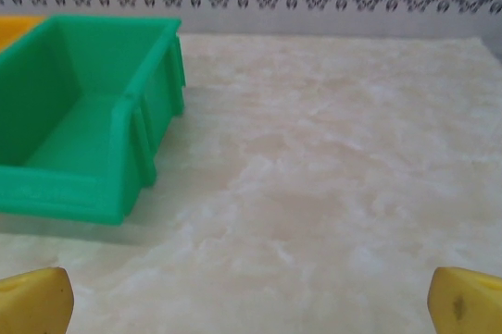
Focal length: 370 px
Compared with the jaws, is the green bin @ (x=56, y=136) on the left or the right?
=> left
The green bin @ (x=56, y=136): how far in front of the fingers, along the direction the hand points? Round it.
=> 9 inches
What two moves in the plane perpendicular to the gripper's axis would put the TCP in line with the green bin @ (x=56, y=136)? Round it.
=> left 7 inches, then down 2 inches
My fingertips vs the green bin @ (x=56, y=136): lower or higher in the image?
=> lower
